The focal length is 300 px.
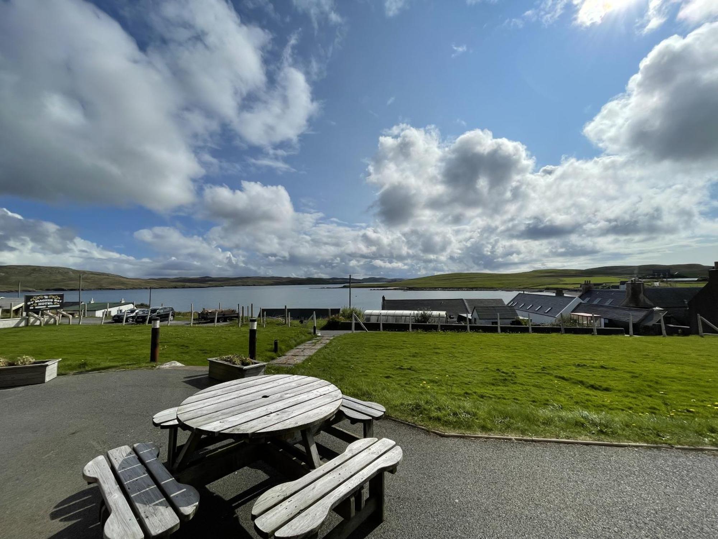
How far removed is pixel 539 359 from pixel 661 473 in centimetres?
682

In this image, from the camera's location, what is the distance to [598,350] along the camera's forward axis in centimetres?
1155

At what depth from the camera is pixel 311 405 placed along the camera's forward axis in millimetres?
3049

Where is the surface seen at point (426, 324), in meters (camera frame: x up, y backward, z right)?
(-3.54, -19.23, 4.36)

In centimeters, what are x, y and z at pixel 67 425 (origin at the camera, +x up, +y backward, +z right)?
(-250, -477, -468)

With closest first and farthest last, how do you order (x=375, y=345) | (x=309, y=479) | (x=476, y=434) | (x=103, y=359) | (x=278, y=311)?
(x=309, y=479)
(x=476, y=434)
(x=103, y=359)
(x=375, y=345)
(x=278, y=311)

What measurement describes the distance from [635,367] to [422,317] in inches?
559

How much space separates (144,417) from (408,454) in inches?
174

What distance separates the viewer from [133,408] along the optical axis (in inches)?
213

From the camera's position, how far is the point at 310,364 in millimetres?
8805

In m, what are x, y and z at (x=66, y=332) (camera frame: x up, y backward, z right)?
(-3.23, -15.34, -15.11)

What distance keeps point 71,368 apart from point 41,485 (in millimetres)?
6304

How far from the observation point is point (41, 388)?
21.4ft

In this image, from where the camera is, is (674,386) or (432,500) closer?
(432,500)

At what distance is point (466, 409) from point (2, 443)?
6916 mm

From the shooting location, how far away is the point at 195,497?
213cm

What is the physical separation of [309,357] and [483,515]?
7.94 metres

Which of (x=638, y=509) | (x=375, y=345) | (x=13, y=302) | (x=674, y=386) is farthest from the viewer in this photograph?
(x=13, y=302)

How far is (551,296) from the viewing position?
137 ft

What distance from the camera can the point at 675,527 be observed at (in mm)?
2588

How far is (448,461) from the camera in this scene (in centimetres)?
364

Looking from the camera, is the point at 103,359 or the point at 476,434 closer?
the point at 476,434

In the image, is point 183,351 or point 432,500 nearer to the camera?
point 432,500
